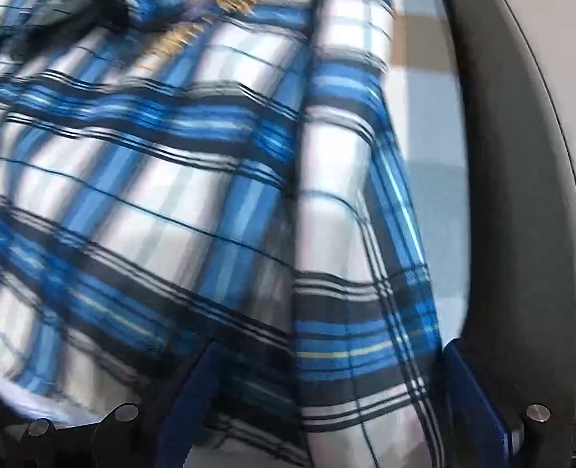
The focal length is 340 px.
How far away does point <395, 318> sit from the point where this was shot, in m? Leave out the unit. 0.117
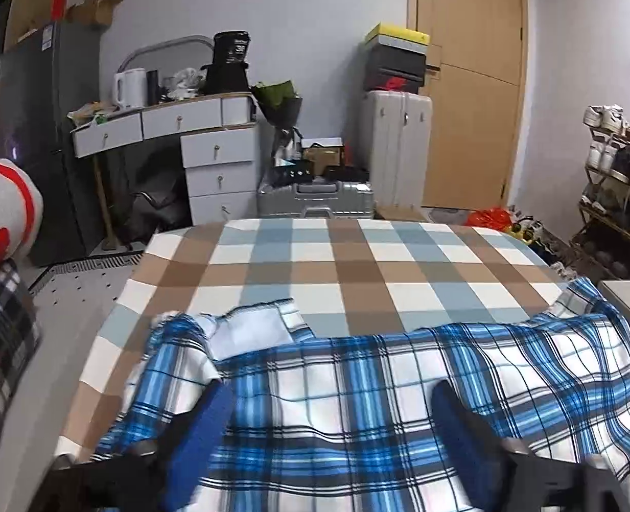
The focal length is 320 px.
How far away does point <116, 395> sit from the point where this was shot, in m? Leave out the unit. 0.228
